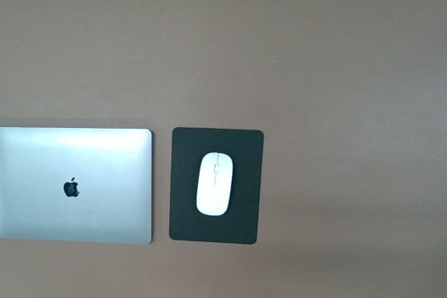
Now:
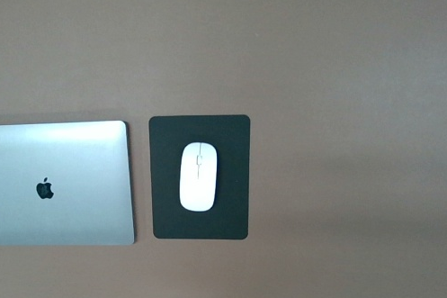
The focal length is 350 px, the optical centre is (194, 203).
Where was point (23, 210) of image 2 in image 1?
[49, 206]
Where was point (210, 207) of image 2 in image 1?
[223, 212]
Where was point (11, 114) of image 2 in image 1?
[46, 118]
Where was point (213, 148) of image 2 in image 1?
[229, 158]
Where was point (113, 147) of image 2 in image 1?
[139, 152]
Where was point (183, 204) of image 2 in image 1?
[198, 208]
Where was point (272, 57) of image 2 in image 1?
[285, 81]
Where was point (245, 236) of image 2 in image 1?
[255, 241]
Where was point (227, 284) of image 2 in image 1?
[235, 286]
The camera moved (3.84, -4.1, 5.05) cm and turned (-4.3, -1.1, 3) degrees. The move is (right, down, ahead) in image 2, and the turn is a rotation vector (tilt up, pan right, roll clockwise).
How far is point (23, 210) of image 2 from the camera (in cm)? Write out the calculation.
Same point in image 1: (49, 206)
Lens distortion: small
With the camera's turn undone = (49, 206) rotated by (4.3, 1.1, -3) degrees = (56, 187)
Parallax in x = 56 - 23 = 33 px
Pixels from centre = 56 - 194 = -138 px
Depth = (focal length * move right - pixels from centre * move ahead) / parallax = (350 * 3.84 - (-138) * 5.05) / 33 = (1344 - (-696.9)) / 33 = 2040.9 / 33 = 61.8 cm
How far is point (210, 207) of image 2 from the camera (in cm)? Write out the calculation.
Same point in image 1: (223, 212)
Lens distortion: small
With the camera's turn undone = (223, 212) rotated by (4.3, 1.1, -3) degrees = (230, 184)
Parallax in y = 184 - 207 = -23 px
Pixels from centre = 184 - 203 = -19 px
Depth = (focal length * move down - pixels from centre * move ahead) / parallax = (350 * (-4.1) - (-19) * 5.05) / (-23) = (-1435 - (-95.95)) / (-23) = -1339.05 / (-23) = 58.2 cm
